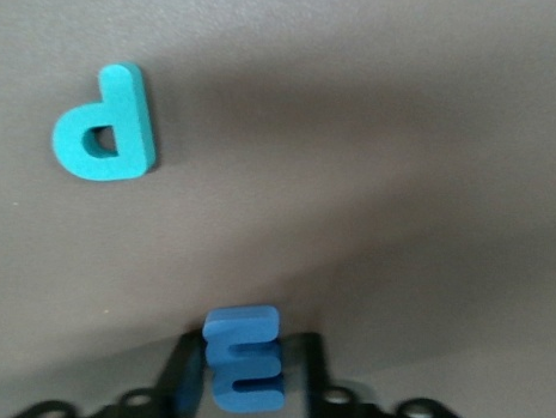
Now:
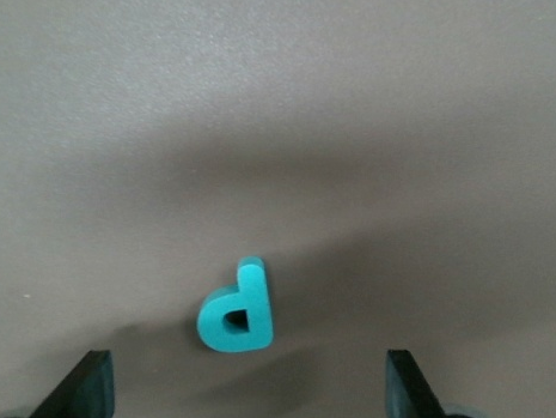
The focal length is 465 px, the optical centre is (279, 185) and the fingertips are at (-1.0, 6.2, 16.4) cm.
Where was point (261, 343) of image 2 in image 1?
[134, 170]
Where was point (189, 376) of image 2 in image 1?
[53, 214]
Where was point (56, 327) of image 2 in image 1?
out of view
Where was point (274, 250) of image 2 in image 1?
[154, 56]
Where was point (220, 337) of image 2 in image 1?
[81, 159]
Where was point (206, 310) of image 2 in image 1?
[61, 124]
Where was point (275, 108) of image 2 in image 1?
out of view
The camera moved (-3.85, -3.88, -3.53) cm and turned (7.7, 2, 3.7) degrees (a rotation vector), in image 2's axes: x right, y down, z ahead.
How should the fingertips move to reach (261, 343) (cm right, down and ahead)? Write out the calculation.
Same point in image 1: (134, 170)
Lens distortion: small
Corrected for the turn = (134, 170) rotated by (-7.7, -2, -3.7) degrees = (116, 243)
Parallax in x = 116 - 261 = -145 px
Pixels from centre = 116 - 279 = -163 px
Depth = (focal length * move right - pixels from centre * move ahead) / parallax = (465 * (-3.85) - (-163) * (-3.53)) / (-145) = (-1790.25 - 575.39) / (-145) = -2365.64 / (-145) = 16.3 cm
Right of the camera = (x - centre x) * depth / focal length = (261 - 279) * 16.3 / 465 = -0.6 cm
Down from the camera = (y - centre y) * depth / focal length = (343 - 185) * 16.3 / 465 = 5.5 cm
From the fingertips = (right, down, depth) - fingertips = (-0.6, 5.5, 16.3) - (-1.0, 6.2, 16.4) = (0.4, -0.7, -0.1) cm
Is that point where the fingertips would close? yes
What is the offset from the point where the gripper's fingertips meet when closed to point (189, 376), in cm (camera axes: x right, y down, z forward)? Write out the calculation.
Same point in image 1: (53, 214)
Lens distortion: small
Corrected for the turn = (53, 214) rotated by (-7.7, -2, -3.7) degrees = (32, 294)
Parallax in x = 32 - 189 = -157 px
Pixels from centre = 32 - 279 = -247 px
Depth = (focal length * move right - pixels from centre * move ahead) / parallax = (465 * (-3.85) - (-247) * (-3.53)) / (-157) = (-1790.25 - 871.91) / (-157) = -2662.16 / (-157) = 17.0 cm
Right of the camera = (x - centre x) * depth / focal length = (189 - 279) * 17.0 / 465 = -3.3 cm
Down from the camera = (y - centre y) * depth / focal length = (376 - 185) * 17.0 / 465 = 7.0 cm
From the fingertips = (right, down, depth) - fingertips = (-3.3, 7.0, 17.0) - (-1.0, 6.2, 16.4) = (-2.3, 0.8, 0.6) cm
Is that point where the fingertips would close? maybe
